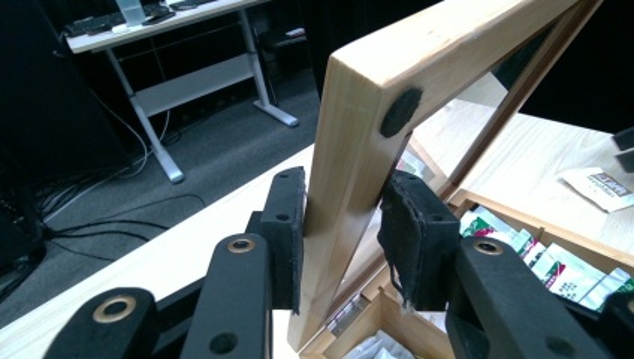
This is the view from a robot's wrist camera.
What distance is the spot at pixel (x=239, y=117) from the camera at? 89.7 in
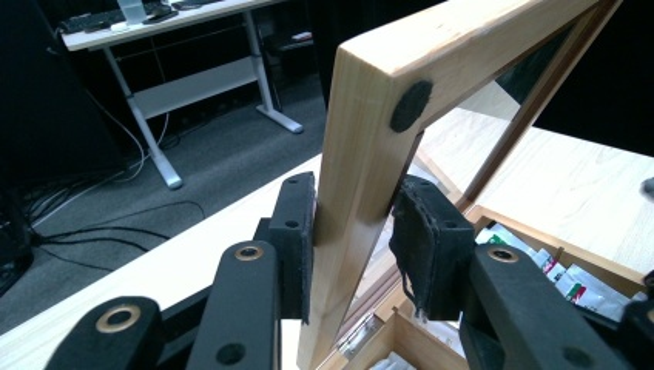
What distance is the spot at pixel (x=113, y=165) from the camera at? 68.1 in
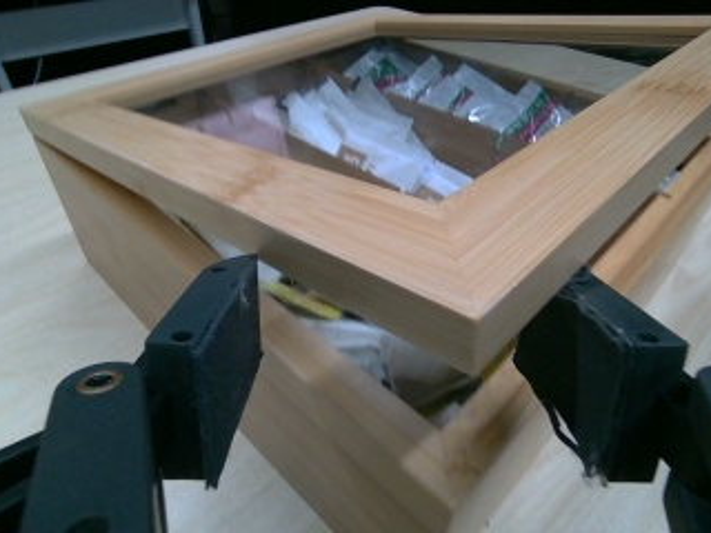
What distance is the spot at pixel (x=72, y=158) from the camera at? 7.7 in
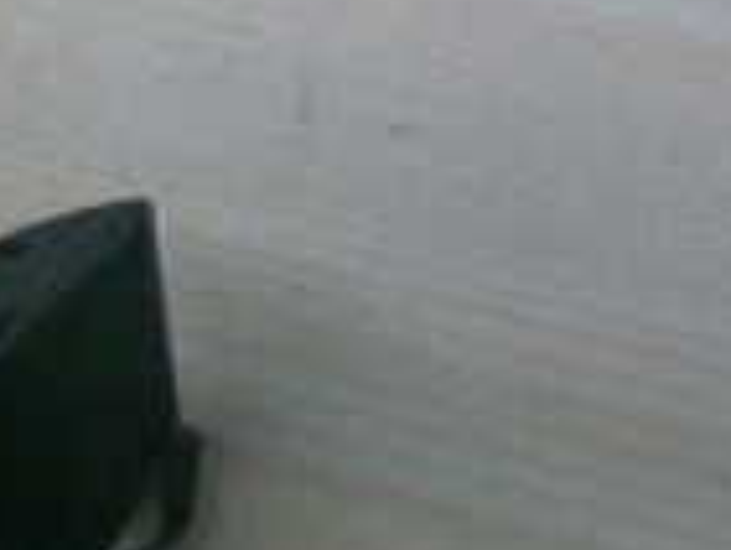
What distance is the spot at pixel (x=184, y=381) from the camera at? 4.2 in
